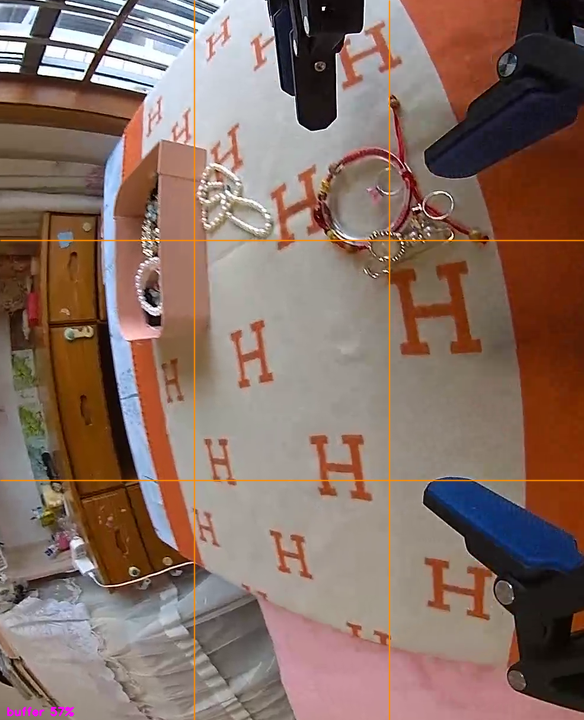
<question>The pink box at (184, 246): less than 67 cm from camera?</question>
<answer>yes</answer>
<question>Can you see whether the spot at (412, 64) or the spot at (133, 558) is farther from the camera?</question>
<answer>the spot at (133, 558)</answer>
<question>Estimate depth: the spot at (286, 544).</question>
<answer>approx. 28.6 cm</answer>
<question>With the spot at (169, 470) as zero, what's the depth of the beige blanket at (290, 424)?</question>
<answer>approx. -17.5 cm</answer>
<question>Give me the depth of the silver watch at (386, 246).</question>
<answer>approx. 18.5 cm</answer>
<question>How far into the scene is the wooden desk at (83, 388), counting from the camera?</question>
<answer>approx. 93.5 cm</answer>
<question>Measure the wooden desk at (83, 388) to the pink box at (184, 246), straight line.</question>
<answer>approx. 84.3 cm</answer>
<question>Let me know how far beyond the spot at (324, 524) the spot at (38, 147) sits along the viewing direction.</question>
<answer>approx. 46.3 cm</answer>
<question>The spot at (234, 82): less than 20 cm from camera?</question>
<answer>no</answer>
